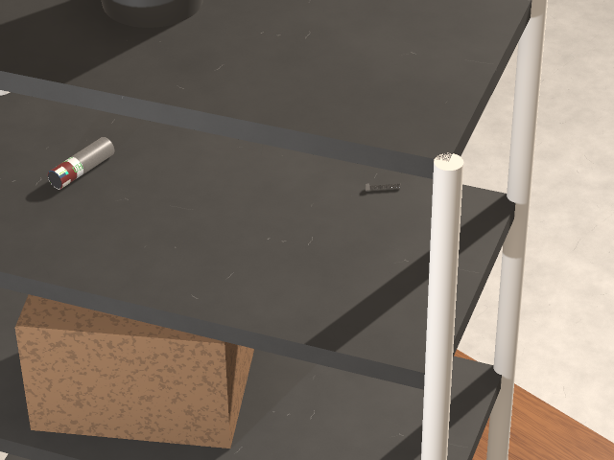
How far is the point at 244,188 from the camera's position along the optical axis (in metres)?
1.161

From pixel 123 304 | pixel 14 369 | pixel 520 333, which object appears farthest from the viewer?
pixel 520 333

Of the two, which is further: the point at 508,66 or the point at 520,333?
the point at 508,66

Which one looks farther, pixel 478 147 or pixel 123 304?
pixel 478 147

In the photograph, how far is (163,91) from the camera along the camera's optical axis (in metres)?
0.974

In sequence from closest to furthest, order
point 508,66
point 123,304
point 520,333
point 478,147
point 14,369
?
point 123,304 < point 14,369 < point 520,333 < point 478,147 < point 508,66

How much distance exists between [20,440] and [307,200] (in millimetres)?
261

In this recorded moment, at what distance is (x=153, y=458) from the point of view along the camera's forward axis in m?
1.181

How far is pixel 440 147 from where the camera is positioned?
92.9 centimetres

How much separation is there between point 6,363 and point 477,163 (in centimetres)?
233.0

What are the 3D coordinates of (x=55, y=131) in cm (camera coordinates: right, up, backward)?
(-17.6, 6.9, -121.4)

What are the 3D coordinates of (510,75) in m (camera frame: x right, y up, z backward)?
(0.441, 0.335, -3.757)

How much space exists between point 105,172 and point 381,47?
256mm

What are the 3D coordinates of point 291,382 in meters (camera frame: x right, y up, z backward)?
(-0.011, -0.109, -1.238)

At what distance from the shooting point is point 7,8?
1.046 metres

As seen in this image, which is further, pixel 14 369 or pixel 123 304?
pixel 14 369

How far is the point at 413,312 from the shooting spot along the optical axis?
106.0 cm

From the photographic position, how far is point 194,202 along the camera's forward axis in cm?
114.9

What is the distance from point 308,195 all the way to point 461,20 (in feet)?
0.604

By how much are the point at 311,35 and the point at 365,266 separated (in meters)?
0.161

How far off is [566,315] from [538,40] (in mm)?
2115

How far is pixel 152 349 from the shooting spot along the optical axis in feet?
3.734

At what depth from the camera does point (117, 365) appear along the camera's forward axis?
3.779 ft
